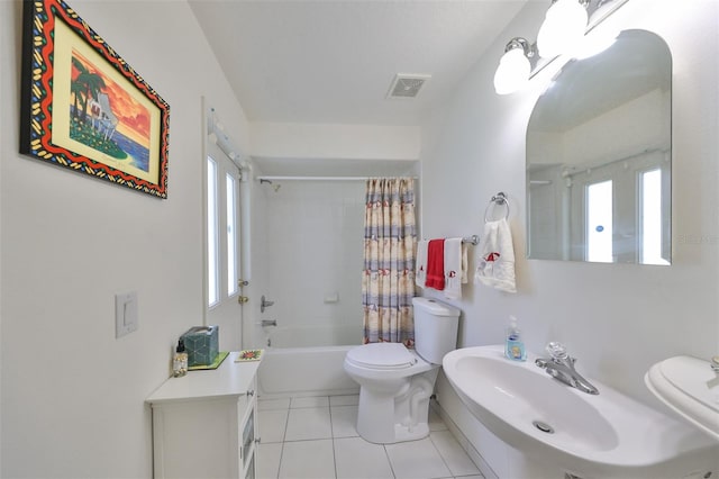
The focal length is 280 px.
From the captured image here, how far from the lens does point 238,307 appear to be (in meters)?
2.22

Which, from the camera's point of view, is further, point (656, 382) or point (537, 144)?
point (537, 144)

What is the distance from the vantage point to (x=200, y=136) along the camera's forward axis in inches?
55.4

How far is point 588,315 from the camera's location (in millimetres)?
985

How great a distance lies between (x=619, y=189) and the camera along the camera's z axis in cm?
89

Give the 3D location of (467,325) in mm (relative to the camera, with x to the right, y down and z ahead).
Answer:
(681, 540, 1760)

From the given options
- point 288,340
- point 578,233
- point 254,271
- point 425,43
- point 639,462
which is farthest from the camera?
point 288,340

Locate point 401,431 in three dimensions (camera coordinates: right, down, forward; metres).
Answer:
(0.28, 1.26, 1.84)

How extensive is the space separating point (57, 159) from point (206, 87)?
1077mm

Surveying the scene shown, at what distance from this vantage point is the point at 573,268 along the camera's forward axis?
41.2 inches

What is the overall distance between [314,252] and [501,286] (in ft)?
7.72

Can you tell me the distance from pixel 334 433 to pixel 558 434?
4.72 feet

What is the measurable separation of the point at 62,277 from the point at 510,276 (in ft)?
5.03

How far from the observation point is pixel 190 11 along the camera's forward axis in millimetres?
1263

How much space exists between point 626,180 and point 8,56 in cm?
153

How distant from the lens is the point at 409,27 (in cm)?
141

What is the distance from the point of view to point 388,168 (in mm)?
2861

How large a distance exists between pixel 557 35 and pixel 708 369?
1.08 meters

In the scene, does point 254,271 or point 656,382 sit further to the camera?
point 254,271

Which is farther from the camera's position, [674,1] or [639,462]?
[674,1]

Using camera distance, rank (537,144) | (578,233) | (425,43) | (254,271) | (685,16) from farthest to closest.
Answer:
(254,271), (425,43), (537,144), (578,233), (685,16)

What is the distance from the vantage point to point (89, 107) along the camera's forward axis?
2.23 feet

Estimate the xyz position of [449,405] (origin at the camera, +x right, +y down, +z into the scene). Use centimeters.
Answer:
(64, 117, 198)
